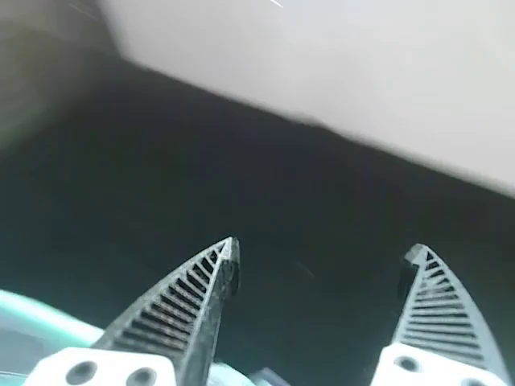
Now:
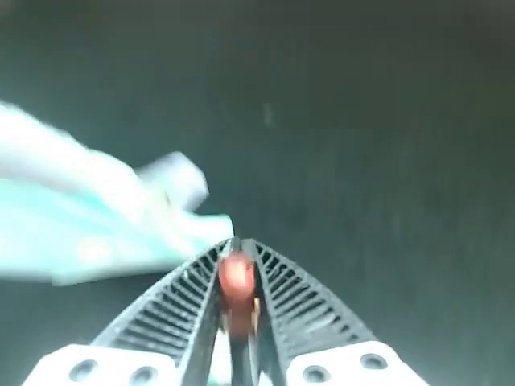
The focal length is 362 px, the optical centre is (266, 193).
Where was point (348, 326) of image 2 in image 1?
on the gripper
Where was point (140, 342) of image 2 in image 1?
on the gripper
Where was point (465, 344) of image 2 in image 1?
out of view
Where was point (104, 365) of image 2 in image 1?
on the gripper
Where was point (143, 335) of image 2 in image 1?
on the gripper
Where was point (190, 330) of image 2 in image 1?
on the gripper
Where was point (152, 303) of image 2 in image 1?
on the gripper
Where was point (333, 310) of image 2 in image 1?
on the gripper
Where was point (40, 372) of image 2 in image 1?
on the gripper
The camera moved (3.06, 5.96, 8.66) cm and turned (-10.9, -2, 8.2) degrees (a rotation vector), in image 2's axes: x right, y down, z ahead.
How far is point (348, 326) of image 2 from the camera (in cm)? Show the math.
In image 1: it moves with the camera, so can't triangulate
Depth by eye ≈ 8.9 cm
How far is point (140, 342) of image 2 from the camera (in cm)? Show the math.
In image 1: it moves with the camera, so can't triangulate
Depth by eye ≈ 8.3 cm
